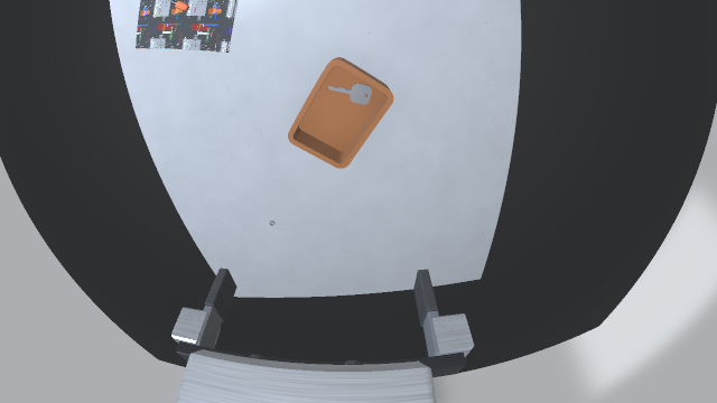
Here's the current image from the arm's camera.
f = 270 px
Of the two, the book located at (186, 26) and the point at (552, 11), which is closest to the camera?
Pretty sure it's the book located at (186, 26).
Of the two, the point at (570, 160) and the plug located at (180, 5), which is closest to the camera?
Pretty sure it's the plug located at (180, 5).
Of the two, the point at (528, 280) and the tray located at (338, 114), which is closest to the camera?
Pretty sure it's the tray located at (338, 114).
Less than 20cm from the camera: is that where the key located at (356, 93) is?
no
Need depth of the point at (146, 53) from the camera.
The camera is 27.8cm from the point at (146, 53).
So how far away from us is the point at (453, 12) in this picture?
Roughly 27.3cm from the viewpoint.
